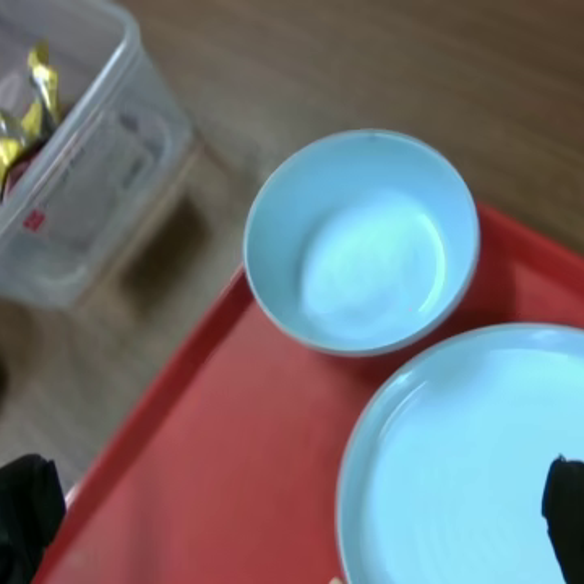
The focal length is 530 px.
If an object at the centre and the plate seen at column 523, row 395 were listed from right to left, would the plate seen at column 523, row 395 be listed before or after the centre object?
before
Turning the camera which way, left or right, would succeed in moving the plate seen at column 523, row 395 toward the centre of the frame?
right
